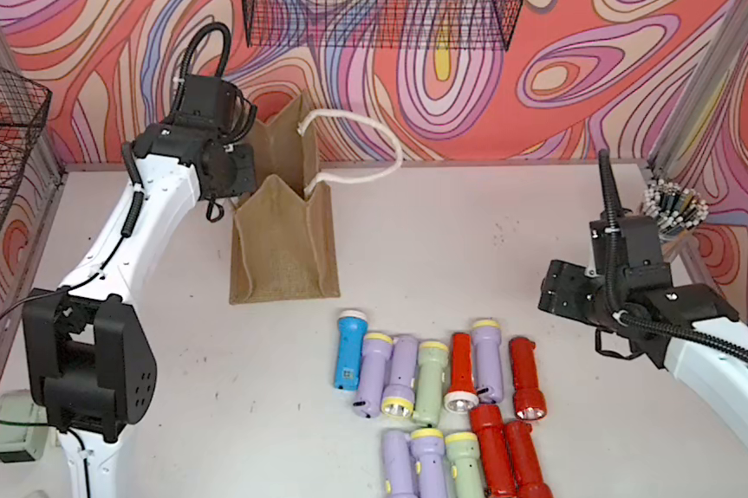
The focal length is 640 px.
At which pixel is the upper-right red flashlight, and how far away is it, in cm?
(530, 405), 89.1 cm
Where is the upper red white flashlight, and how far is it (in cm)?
(461, 397), 89.7 cm
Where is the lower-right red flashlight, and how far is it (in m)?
(536, 496), 0.817 m
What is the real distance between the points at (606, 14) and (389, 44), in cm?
35.4
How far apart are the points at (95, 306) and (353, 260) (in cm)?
59.8
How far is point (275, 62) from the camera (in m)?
1.099
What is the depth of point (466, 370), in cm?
92.6
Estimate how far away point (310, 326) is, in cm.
101.9
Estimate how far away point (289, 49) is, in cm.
108.0
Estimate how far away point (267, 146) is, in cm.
101.8
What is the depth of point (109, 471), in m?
0.580
